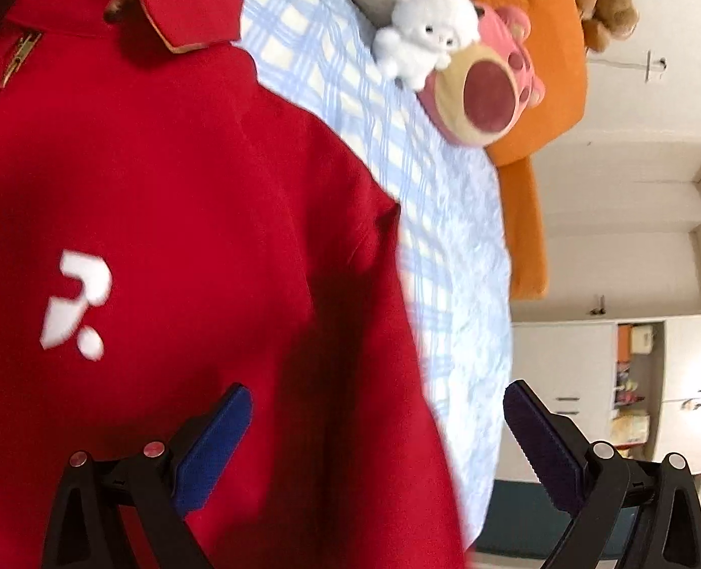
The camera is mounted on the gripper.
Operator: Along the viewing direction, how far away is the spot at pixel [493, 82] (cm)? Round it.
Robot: 38cm
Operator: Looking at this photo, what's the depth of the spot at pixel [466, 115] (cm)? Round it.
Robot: 44cm
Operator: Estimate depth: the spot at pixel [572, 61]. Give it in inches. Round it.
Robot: 17in
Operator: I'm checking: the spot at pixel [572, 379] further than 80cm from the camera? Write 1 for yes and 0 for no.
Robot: 1
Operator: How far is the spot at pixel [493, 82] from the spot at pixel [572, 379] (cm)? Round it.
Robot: 176cm
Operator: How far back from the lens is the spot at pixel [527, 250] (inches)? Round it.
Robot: 31in
